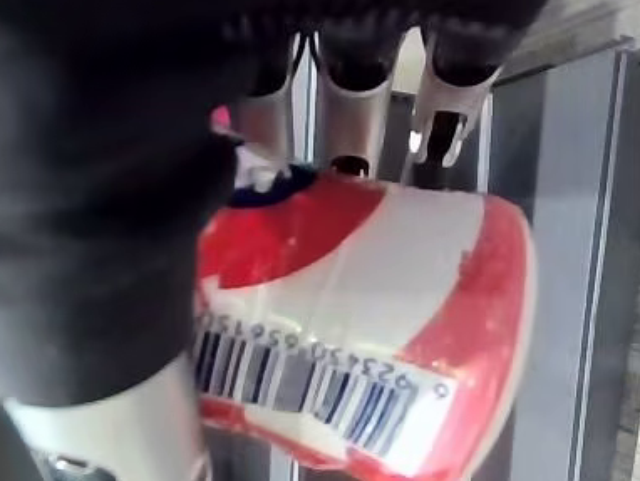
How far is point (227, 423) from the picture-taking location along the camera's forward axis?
0.097 m

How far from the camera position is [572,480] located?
0.764 metres

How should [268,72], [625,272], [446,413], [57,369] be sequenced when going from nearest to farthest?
[57,369]
[446,413]
[268,72]
[625,272]

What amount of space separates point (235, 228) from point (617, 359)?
772 mm

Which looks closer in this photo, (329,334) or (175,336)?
(175,336)

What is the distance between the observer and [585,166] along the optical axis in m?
0.760

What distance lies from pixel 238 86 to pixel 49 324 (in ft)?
0.123

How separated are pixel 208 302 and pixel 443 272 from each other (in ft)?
0.146

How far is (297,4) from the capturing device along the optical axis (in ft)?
0.209

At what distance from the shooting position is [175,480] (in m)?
0.078

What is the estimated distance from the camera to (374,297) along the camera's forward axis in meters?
0.095

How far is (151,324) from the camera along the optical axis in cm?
6.5

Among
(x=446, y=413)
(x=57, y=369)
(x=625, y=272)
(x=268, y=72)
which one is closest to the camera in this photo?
(x=57, y=369)

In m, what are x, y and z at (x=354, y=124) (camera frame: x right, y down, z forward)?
(0.009, -0.032, 0.148)

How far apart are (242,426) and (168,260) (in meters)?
0.049

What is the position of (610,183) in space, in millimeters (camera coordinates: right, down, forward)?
(383, -73, 738)

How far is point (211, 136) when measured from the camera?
0.065 meters

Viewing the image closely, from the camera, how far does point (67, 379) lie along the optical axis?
0.062m

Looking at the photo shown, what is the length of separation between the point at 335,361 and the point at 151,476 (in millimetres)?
37

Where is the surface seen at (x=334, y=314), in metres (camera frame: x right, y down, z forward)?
(0.002, 0.014, 0.094)

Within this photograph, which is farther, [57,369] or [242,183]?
[242,183]

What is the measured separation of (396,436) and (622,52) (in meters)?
0.804
